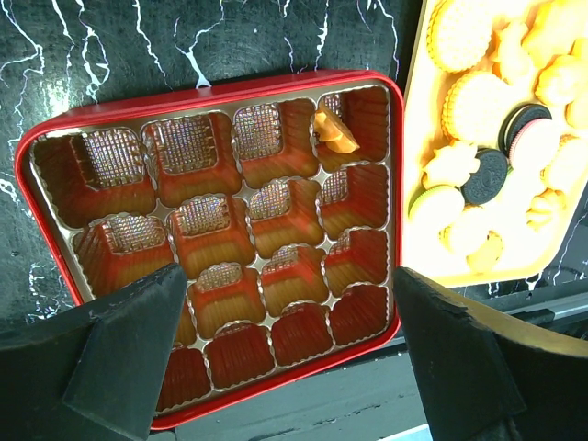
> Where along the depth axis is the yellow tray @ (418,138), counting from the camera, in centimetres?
26.2 cm
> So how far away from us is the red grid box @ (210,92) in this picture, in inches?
6.9 in
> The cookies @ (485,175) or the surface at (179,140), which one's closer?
the surface at (179,140)
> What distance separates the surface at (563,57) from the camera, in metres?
0.273 m
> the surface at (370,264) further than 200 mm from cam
yes
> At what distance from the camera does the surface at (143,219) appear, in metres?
0.220 m
